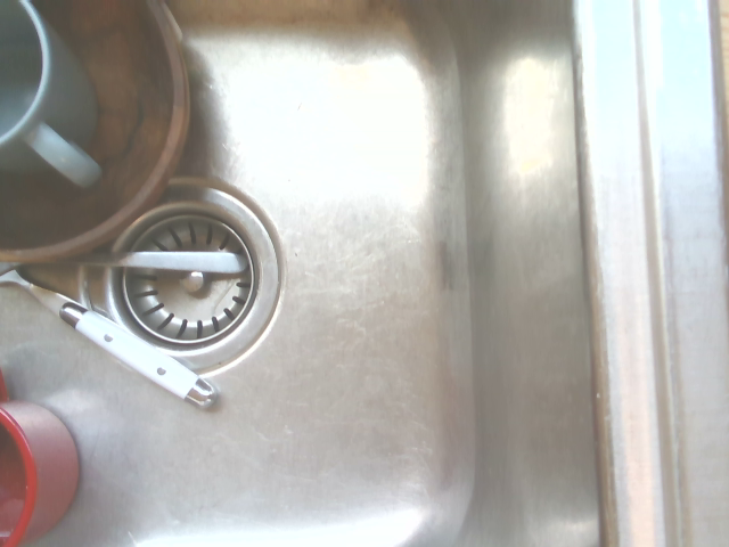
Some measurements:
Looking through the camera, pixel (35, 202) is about 15.7 in away.
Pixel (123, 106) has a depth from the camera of 15.9 in.
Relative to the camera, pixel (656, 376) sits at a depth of 8.4 in.
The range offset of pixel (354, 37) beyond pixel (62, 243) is 2.2 in.
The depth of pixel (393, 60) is 16.2 in.
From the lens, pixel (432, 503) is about 15.8 in away.
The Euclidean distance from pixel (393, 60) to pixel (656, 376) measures 10.4 in.
